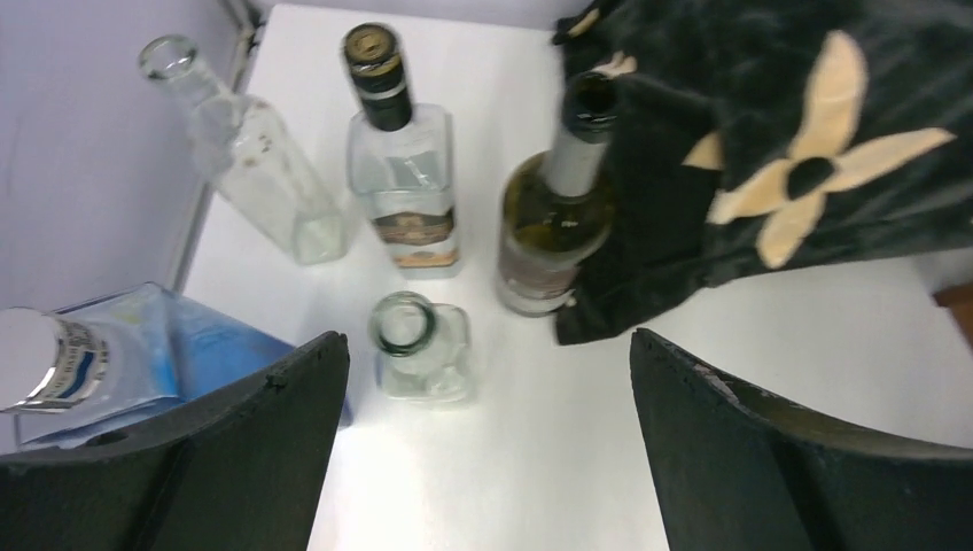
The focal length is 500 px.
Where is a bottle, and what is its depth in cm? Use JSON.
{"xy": [251, 161], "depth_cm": 31.3}
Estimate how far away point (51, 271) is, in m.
0.38
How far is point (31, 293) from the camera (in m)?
0.37
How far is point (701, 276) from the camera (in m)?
0.40
